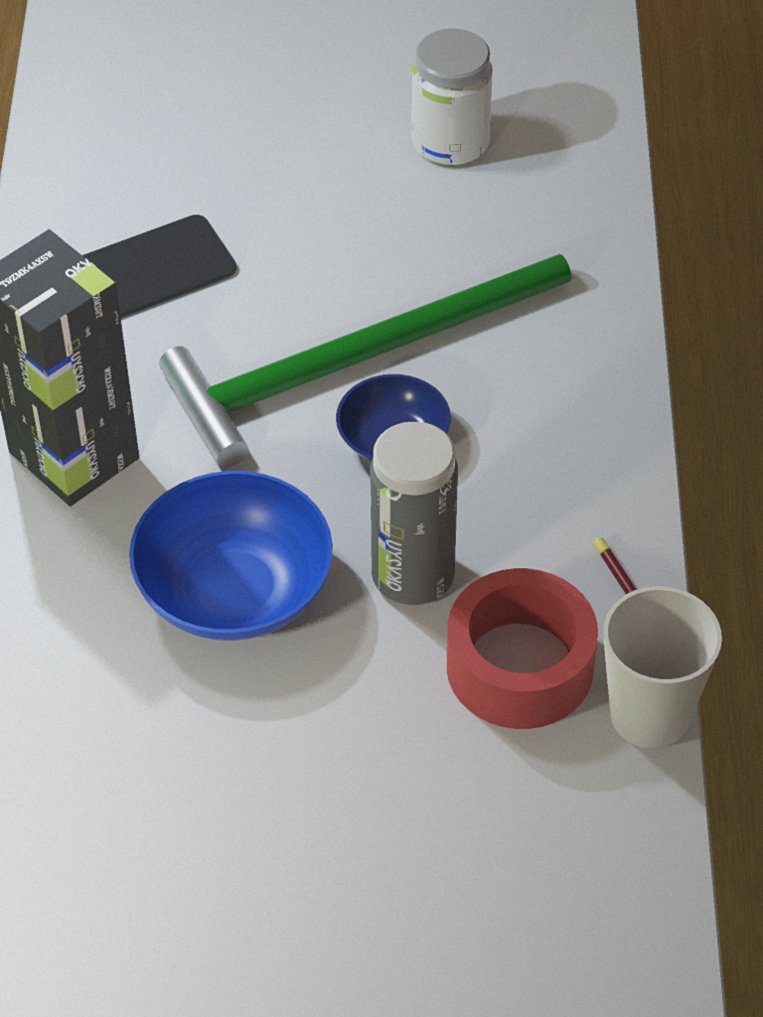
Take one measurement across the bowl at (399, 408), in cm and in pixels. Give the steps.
Actual span ~ 8.6 cm
Edge pixels: (338, 430), (441, 393)
Apparent span = sqrt((441 - 338)**2 + (430 - 393)**2) = 109 px
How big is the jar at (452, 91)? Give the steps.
Actual span ~ 11.3 cm
Edge pixels: (452, 29), (452, 164)
Apparent span = 164 - 29 = 135 px
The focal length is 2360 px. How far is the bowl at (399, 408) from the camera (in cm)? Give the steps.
Depth = focal length * actual span / apparent span = 2360 * 8.6 / 109 = 186.2 cm
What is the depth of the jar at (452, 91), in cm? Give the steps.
Depth = focal length * actual span / apparent span = 2360 * 11.3 / 135 = 197.5 cm
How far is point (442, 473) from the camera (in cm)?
162.2
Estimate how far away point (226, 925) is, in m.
1.570
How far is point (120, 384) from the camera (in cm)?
174.1
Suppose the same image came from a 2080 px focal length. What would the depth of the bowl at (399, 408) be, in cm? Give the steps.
Depth = focal length * actual span / apparent span = 2080 * 8.6 / 109 = 164.1 cm
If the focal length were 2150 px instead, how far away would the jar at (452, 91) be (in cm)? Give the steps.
Depth = focal length * actual span / apparent span = 2150 * 11.3 / 135 = 180.0 cm
